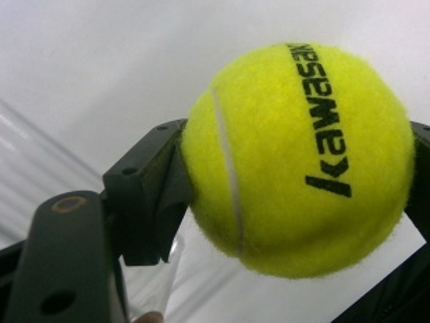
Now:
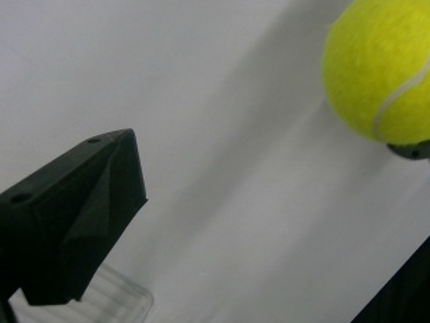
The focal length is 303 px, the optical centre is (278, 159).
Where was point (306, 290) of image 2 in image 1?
hidden
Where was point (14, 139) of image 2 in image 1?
[38, 54]
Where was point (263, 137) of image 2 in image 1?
hidden
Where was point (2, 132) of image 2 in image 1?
[23, 43]
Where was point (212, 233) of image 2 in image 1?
hidden
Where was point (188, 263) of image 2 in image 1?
hidden
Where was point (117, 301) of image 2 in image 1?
hidden
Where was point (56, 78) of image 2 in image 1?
out of view
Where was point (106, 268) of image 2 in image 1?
hidden
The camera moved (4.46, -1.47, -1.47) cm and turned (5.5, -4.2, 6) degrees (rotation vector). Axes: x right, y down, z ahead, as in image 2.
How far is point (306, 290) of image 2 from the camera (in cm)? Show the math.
Match in image 1: hidden, so can't triangulate
Estimated depth ≈ 22.1 cm
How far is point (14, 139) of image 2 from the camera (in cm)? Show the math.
Match in image 1: (38, 54)
Lens distortion: small
Without the rotation = (38, 54) rotated by (-5.5, 4.2, -6) degrees = (70, 112)
Parallax in x = 70 - 14 = 56 px
Pixels from centre = 70 - 278 = -208 px
Depth = (focal length * move right - pixels from centre * move ahead) / parallax = (303 * 4.46 - (-208) * (-1.47)) / 56 = (1351.38 - 305.76) / 56 = 1045.62 / 56 = 18.7 cm
